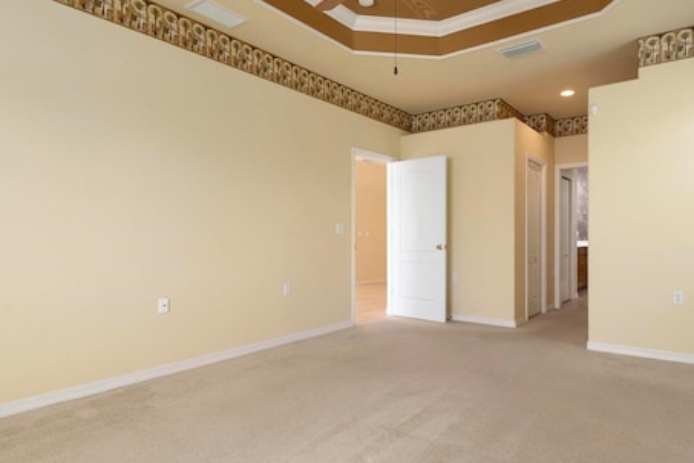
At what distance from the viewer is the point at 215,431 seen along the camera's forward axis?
2.40 meters

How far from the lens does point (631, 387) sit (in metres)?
2.82

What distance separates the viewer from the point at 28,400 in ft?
9.20

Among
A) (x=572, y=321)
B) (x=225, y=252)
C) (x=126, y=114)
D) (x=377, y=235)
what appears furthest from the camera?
(x=377, y=235)

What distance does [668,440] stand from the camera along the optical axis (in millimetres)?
2055

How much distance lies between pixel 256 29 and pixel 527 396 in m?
3.50

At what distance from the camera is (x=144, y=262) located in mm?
3335

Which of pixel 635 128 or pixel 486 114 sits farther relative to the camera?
pixel 486 114

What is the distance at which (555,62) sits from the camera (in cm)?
408

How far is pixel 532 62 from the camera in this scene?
4101mm

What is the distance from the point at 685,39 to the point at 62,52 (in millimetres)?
4647

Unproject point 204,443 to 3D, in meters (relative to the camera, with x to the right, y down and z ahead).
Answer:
(-0.71, 1.08, 2.26)

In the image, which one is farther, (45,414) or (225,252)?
(225,252)

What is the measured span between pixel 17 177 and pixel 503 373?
3.48 metres

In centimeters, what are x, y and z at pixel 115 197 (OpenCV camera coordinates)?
(-159, -24, 319)

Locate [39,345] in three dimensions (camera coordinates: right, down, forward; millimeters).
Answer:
(-1883, 708, 2854)

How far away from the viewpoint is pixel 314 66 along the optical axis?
4473mm

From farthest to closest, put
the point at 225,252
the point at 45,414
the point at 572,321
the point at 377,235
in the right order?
the point at 377,235 > the point at 572,321 > the point at 225,252 > the point at 45,414

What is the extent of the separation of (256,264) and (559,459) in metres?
2.91

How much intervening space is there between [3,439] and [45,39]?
233 cm

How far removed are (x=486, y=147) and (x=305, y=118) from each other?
2.18 metres

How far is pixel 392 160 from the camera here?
5738mm

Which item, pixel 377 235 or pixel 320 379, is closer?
pixel 320 379
